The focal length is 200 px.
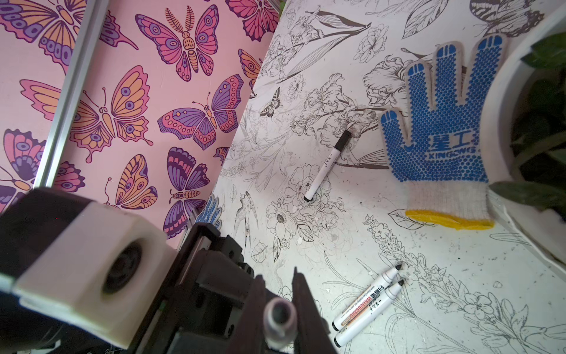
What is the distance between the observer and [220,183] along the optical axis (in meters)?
0.643

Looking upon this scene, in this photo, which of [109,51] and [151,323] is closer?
[151,323]

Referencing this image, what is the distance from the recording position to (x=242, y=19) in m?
0.618

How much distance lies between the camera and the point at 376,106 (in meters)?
0.323

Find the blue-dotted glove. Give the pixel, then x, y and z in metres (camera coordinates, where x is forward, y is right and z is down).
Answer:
(438,123), at (0.253, 0.204, -0.058)

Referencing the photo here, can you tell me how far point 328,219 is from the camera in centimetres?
33.8

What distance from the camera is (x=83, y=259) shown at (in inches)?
2.43

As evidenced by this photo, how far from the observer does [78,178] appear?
52.9cm

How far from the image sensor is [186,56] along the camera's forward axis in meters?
0.569

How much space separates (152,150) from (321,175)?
1.717 feet

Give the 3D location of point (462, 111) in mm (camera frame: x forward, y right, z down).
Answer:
(237, 219, -67)

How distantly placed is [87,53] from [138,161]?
26.3cm

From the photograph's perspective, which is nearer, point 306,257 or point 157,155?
point 306,257

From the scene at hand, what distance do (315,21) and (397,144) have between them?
37.1 cm

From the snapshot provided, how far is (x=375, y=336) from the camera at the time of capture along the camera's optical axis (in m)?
0.253

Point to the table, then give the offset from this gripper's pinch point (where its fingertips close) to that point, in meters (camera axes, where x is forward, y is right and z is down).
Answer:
(459, 269), offset (0.119, 0.195, 0.047)

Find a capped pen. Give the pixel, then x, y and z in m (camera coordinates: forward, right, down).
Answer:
(326, 168), at (0.352, 0.086, -0.006)

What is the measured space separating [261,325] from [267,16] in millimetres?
794

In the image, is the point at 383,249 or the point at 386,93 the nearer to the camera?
the point at 383,249

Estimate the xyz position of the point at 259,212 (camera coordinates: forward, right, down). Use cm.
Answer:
(47.1, -4.2, 8.9)
